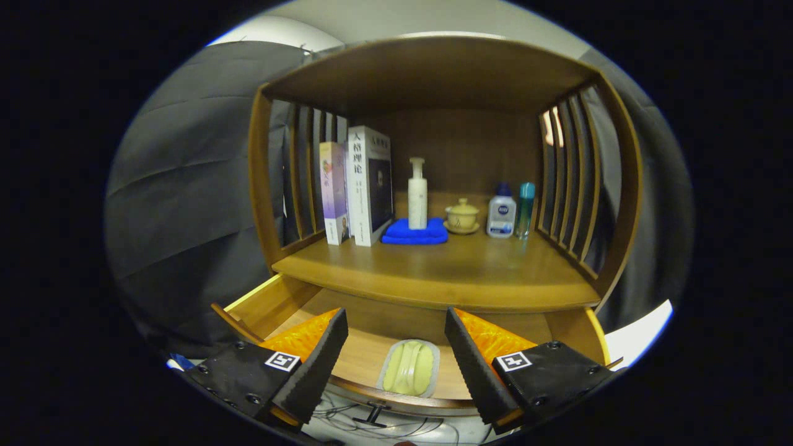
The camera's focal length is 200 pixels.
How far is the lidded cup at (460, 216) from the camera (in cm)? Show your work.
Physical size ≈ 7.3 cm
Opposite edges: (446, 216), (478, 216)
Size in the image = 478 - 446 = 32 px
Depth = focal length * physical size / size in the image = 200 * 7.3 / 32 = 45.6 cm
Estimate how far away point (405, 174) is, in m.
0.546
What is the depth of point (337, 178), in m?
0.389
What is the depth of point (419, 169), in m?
0.445
